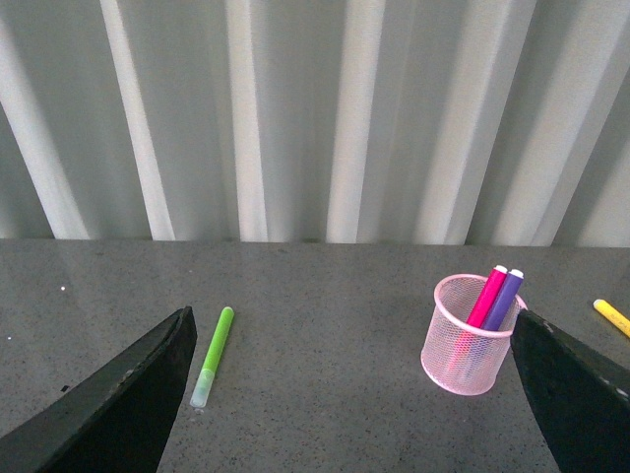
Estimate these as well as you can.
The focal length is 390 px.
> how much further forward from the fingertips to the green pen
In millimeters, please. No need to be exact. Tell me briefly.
That'd be 205 mm.
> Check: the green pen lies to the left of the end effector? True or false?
true
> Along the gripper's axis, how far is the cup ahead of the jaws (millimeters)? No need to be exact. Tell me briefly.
199 mm or so.
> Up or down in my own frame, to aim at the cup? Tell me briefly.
Go down.
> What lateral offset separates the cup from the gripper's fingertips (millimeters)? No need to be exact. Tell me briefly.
Roughly 137 mm right for the cup.
